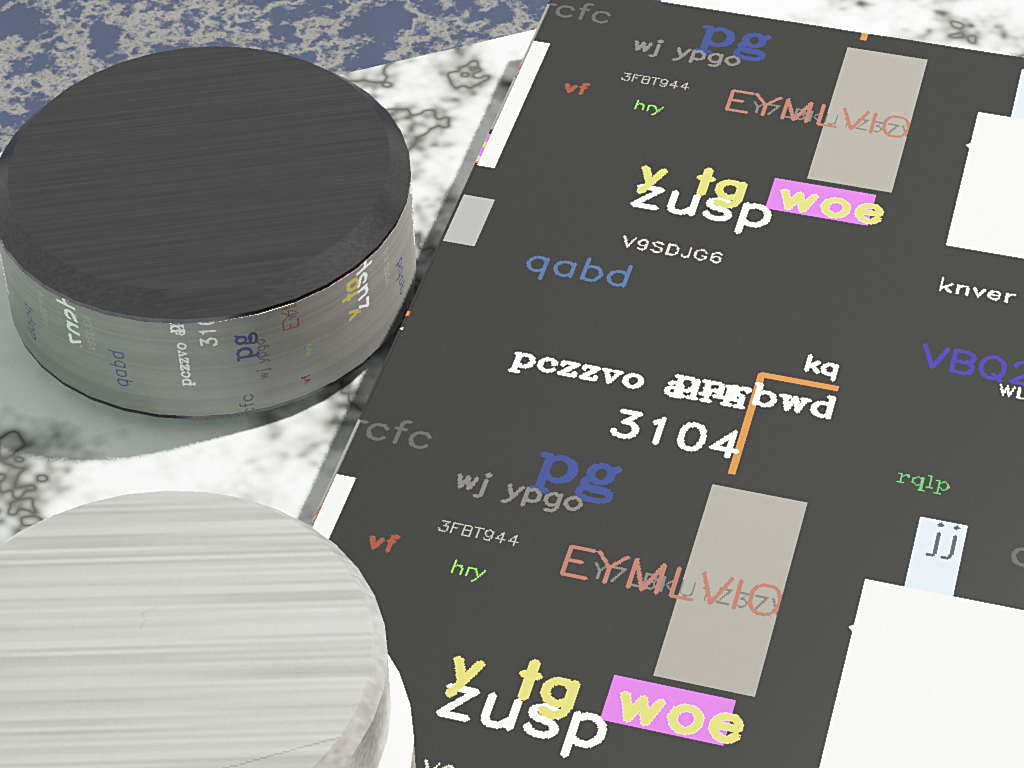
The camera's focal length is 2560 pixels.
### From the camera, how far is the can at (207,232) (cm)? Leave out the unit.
50.1

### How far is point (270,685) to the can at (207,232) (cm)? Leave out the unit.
17.9

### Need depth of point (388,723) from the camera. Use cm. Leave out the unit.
34.8

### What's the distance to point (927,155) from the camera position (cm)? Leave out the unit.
54.0

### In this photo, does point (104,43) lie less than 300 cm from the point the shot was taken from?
Yep

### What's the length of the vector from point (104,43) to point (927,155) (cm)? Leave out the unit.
167.6

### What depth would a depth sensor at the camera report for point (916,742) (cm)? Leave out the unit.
42.9

